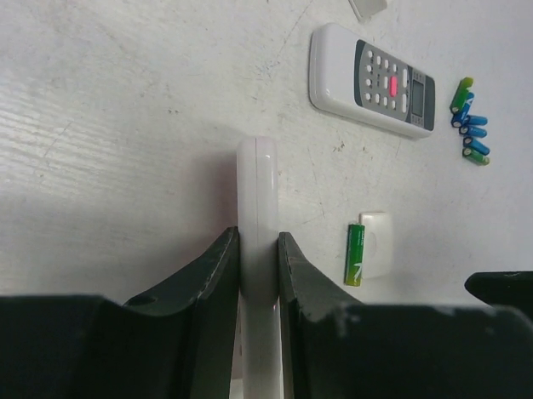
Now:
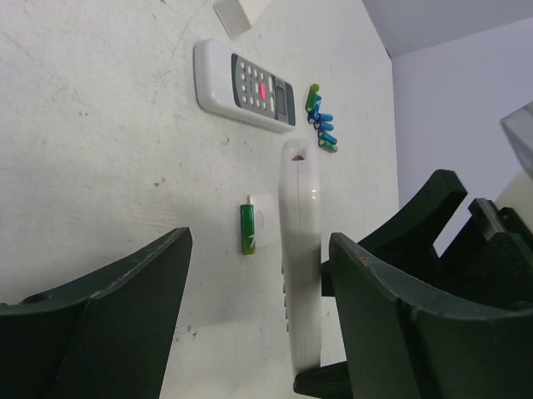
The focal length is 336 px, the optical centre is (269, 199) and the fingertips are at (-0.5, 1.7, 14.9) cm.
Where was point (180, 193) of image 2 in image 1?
[276, 205]
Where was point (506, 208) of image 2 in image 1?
out of view
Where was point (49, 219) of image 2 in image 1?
[123, 226]
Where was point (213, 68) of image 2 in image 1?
[331, 59]
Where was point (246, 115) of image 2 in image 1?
[368, 116]
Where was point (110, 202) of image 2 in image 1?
[192, 212]
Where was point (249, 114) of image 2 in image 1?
[373, 115]
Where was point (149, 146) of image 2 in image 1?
[244, 150]
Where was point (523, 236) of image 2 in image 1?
out of view
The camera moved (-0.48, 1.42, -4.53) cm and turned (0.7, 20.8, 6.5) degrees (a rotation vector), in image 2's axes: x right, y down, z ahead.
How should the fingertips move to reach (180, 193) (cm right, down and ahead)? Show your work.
In image 1: (276, 205)
Lens distortion: small
Without the rotation = (276, 205) rotated by (-0.7, -20.8, -6.5) degrees = (151, 216)
Disparity in x = 151 − 180 = -29 px
Pixels from centre = 151 − 269 = -118 px
Depth = (focal length × move right − pixels from centre × move ahead) ÷ disparity = (336 × (-0.48) − (-118) × (-4.53)) ÷ (-29) = (-161.28 − 534.54) ÷ (-29) = -695.82 ÷ (-29) = 24.0 cm
Right of the camera = (x − centre x) × depth ÷ focal length = (180 − 269) × 24.0 ÷ 336 = -6.4 cm
Down from the camera = (y − centre y) × depth ÷ focal length = (193 − 199) × 24.0 ÷ 336 = -0.4 cm
Offset = (right, down, depth) − fingertips = (-6.4, -0.4, 24.0) − (-0.5, 1.7, 14.9) = (-5.9, -2.1, 9.1) cm
Is that point where the fingertips would close? no
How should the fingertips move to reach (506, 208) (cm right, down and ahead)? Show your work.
In image 1: out of view, so can't triangulate
Depth ≈ 16.8 cm
Right of the camera ≈ 12.0 cm
Down from the camera ≈ 0.4 cm
Offset = (right, down, depth) − fingertips = (12.0, 0.4, 16.8) − (-0.5, 1.7, 14.9) = (12.5, -1.3, 1.9) cm
Is that point where the fingertips would close? no
